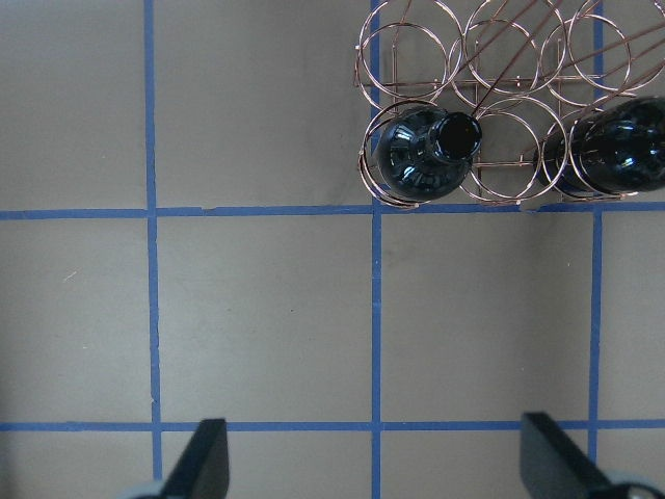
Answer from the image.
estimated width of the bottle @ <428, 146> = 2.8 inches
